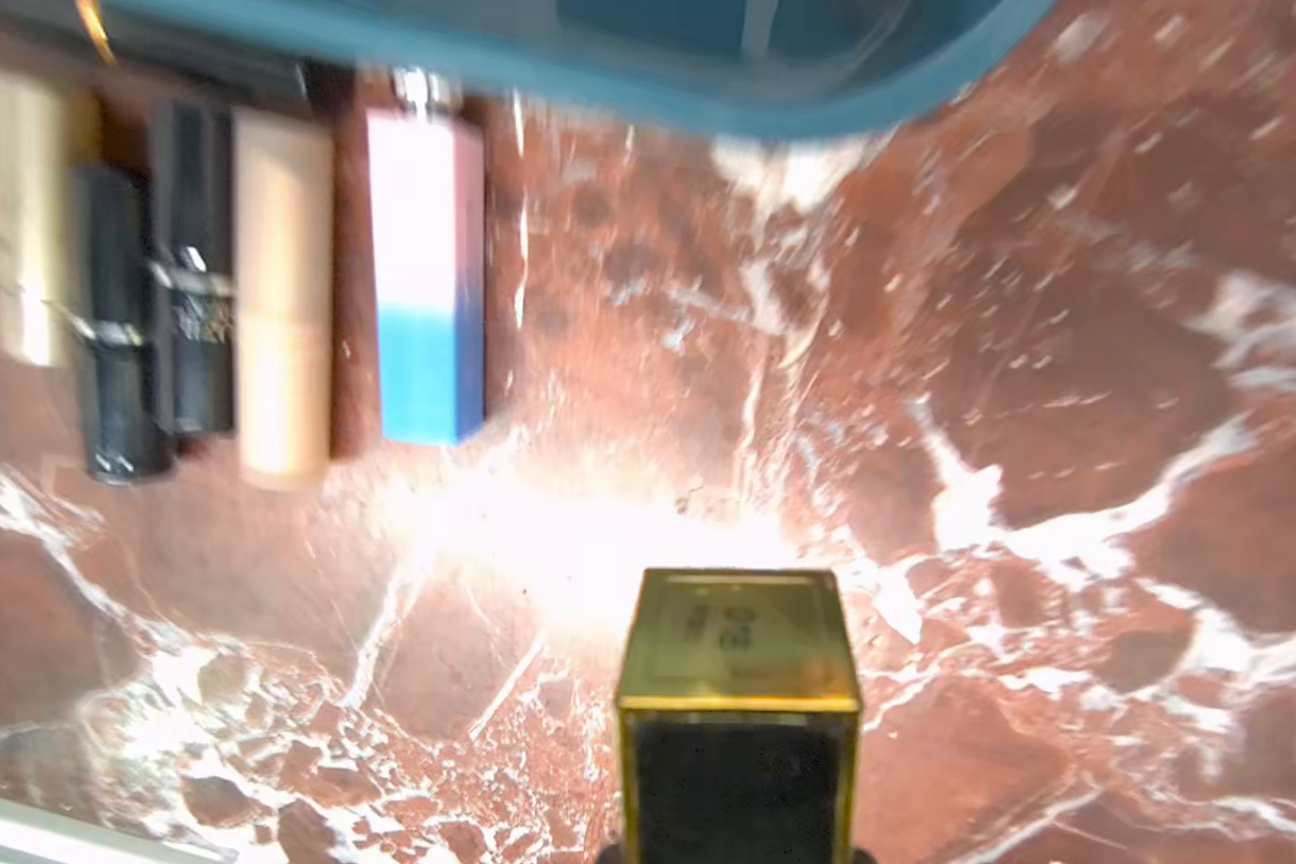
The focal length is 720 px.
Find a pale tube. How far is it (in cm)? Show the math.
Location: (282, 173)
Edges: (238, 299), (330, 299)
Size in the image = 330 − 238 = 92 px
True size ≈ 2.1 cm
Depth = focal length × true size / size in the image = 720 × 2.1 / 92 = 16.4 cm
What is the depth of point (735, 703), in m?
0.068
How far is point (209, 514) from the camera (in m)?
0.211
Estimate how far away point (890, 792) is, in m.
0.220
